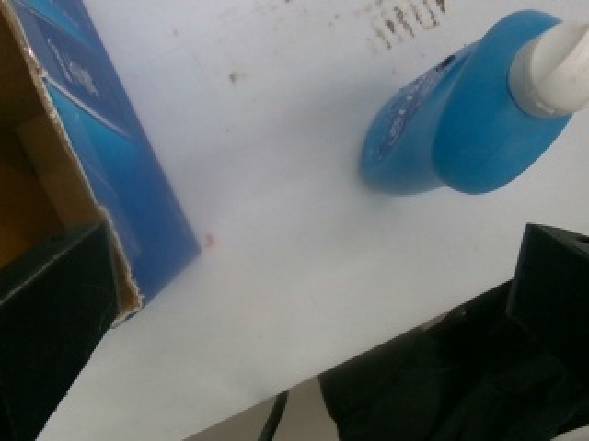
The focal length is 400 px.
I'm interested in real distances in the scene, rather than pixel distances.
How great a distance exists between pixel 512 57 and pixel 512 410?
0.43 m

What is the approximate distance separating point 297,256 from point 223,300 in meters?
0.07

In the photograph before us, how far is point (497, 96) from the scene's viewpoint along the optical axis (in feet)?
0.56

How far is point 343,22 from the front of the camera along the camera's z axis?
0.33 meters

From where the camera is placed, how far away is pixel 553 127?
17.4cm

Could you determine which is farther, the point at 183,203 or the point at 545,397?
the point at 545,397

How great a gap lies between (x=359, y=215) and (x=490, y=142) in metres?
0.17

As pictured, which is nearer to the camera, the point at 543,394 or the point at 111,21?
the point at 111,21

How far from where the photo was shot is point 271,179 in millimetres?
332

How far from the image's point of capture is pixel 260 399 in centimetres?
34.6

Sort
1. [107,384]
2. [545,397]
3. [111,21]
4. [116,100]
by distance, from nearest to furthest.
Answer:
[116,100], [111,21], [107,384], [545,397]

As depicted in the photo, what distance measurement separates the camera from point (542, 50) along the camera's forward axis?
0.15 metres

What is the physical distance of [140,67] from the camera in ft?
1.03

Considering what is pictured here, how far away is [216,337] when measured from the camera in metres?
0.34

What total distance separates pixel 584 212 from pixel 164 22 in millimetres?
390

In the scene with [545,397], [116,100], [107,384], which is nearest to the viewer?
[116,100]

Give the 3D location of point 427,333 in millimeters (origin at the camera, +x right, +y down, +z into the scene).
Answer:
(168, 144, 515)

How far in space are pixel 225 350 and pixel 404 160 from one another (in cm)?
21.7

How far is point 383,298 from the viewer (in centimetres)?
34.9

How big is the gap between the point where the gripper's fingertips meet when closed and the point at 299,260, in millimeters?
228

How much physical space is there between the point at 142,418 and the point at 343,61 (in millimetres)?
348

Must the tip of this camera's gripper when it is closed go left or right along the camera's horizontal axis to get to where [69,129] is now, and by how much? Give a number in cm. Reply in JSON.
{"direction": "left", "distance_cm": 9.9}

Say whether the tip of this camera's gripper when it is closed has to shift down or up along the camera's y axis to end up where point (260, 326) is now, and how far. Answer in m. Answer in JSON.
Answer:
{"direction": "down", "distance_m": 0.084}

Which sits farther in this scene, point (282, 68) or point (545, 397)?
point (545, 397)

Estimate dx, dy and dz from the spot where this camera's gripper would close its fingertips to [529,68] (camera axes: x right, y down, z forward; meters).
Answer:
(0.084, -0.063, 0.041)

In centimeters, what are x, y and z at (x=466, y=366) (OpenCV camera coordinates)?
(20.2, 17.3, 48.1)

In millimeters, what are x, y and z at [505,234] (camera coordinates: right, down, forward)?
(181, 12, 354)
